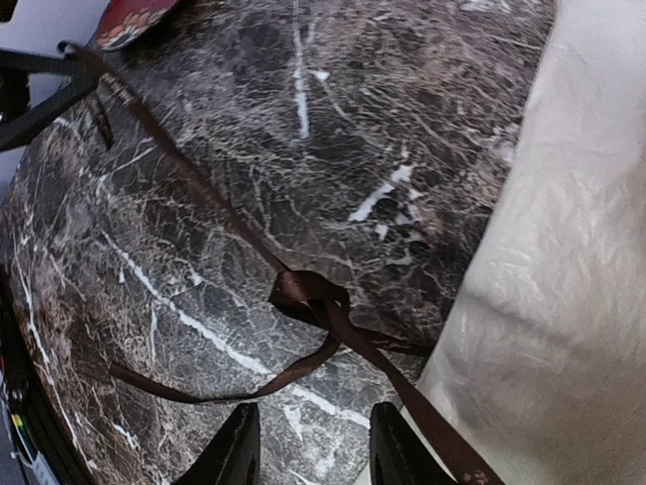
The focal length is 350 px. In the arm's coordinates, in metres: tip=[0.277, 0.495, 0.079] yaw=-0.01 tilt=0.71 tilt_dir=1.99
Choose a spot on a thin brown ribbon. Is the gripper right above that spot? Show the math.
Thin brown ribbon: pixel (304, 295)
Going straight down, the gripper lands at: (362, 378)
Error right in the image ≈ -0.028 m
Error up in the image ≈ 0.040 m
Image right, in the arm's axes = (cos(yaw), sin(yaw)) = (cos(-0.01), sin(-0.01)) = (1.000, -0.010)
Image up, in the arm's axes = (-sin(yaw), cos(yaw)) = (0.010, 1.000)
Move = error right × image right + error up × image up = -0.028 × (1.000, -0.010) + 0.040 × (0.010, 1.000) = (-0.028, 0.040) m
Target = tip + move = (0.277, 0.495) + (-0.028, 0.040) = (0.249, 0.535) m
Length of the move = √((-0.028)² + 0.040²) = 0.049 m
Lined up (within 0.02 m)? 0.049 ≥ 0.02, so no
